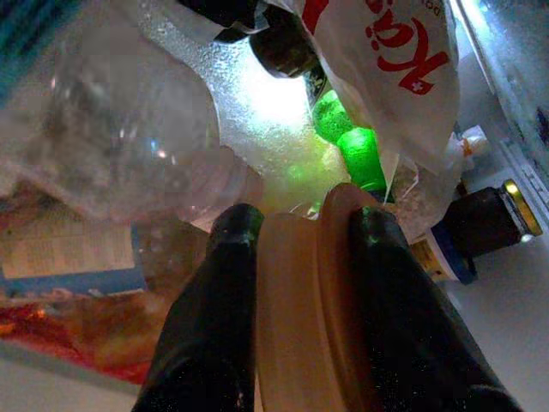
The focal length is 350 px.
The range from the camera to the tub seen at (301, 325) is 74 mm.
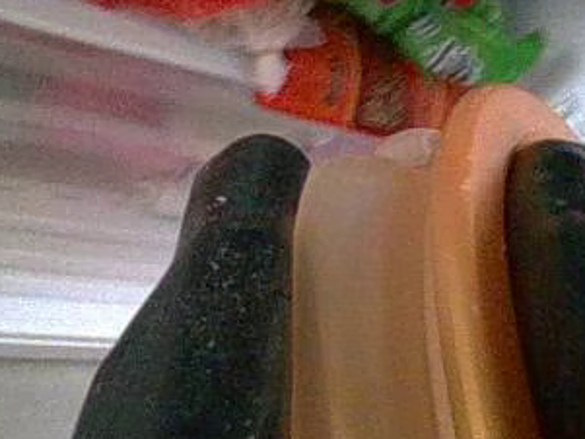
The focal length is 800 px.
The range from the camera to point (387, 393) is 74 mm.
